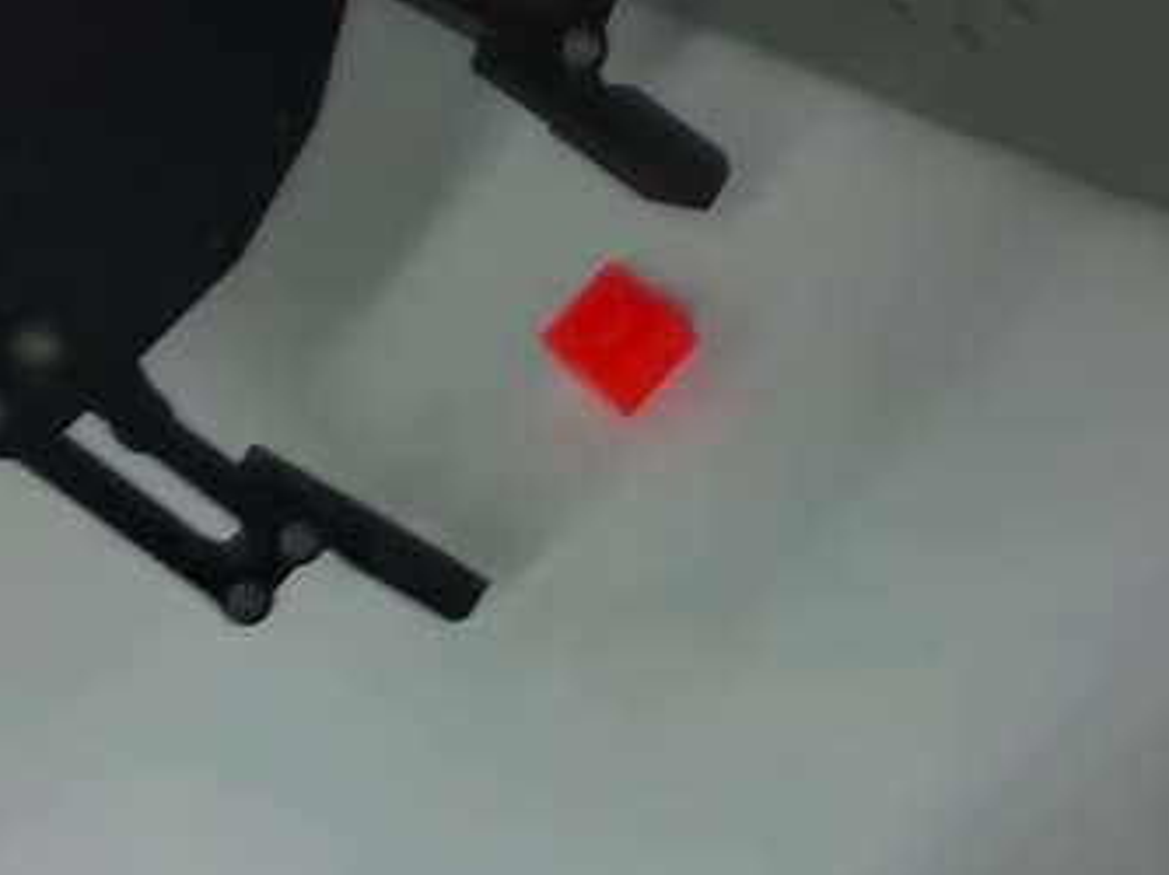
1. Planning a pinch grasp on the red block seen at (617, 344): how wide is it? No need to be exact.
0.02 metres
